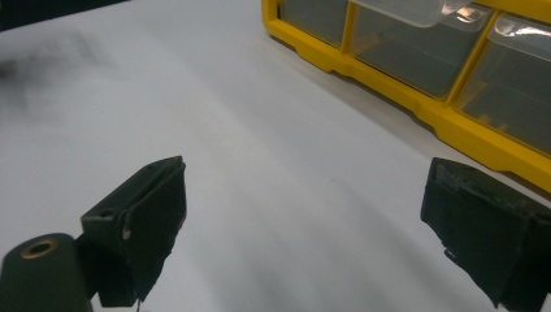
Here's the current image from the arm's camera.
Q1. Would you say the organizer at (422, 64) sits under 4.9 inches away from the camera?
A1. no

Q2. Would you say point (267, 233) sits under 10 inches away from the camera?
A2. yes

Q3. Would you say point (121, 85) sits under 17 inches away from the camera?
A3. yes

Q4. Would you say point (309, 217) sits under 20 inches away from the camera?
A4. yes

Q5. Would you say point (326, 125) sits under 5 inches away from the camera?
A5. no

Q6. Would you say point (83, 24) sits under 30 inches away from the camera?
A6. yes

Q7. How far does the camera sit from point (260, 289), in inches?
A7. ~7 inches

